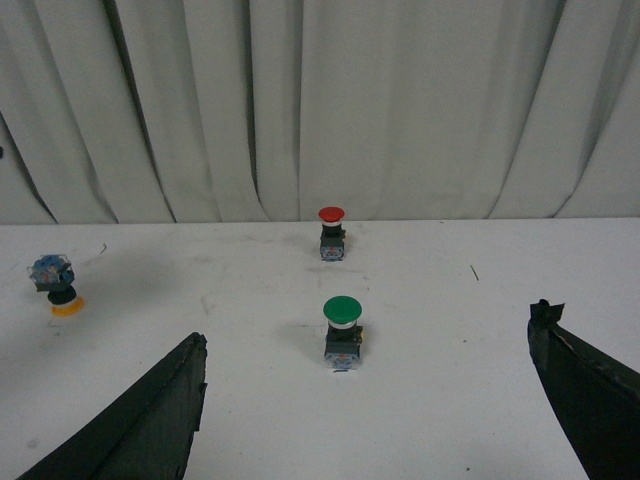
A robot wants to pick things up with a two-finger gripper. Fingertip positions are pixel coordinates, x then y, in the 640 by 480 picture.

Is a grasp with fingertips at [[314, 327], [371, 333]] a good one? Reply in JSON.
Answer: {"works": true}

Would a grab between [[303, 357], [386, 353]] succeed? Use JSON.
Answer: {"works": false, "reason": "slips"}

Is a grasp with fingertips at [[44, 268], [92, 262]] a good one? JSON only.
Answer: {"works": false, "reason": "misses"}

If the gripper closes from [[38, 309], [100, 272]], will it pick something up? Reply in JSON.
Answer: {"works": false, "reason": "slips"}

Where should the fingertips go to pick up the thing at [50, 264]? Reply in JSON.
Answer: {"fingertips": [[34, 302], [79, 264]]}

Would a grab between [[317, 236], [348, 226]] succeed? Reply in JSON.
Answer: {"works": true}

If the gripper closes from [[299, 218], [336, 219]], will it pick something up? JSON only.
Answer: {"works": false, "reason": "misses"}

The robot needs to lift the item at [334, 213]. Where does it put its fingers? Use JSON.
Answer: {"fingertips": [[312, 230], [351, 230]]}

